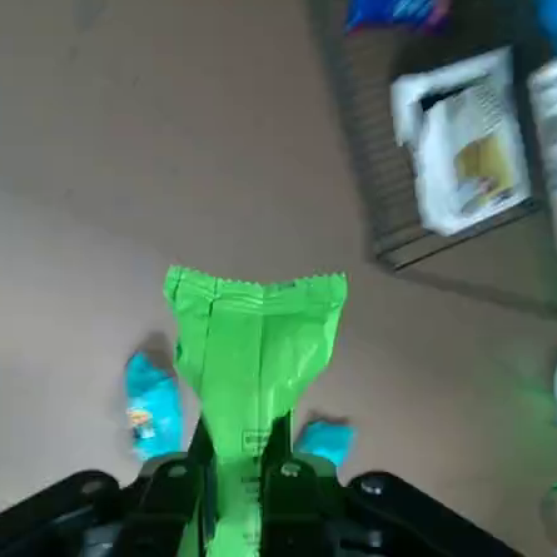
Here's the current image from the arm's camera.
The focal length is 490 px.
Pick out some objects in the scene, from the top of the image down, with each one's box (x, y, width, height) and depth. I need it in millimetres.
1. white food package: [391, 48, 140, 187]; 449 mm
2. bright blue bag: [125, 352, 58, 109]; 474 mm
3. bright blue bag: [294, 421, 61, 47]; 556 mm

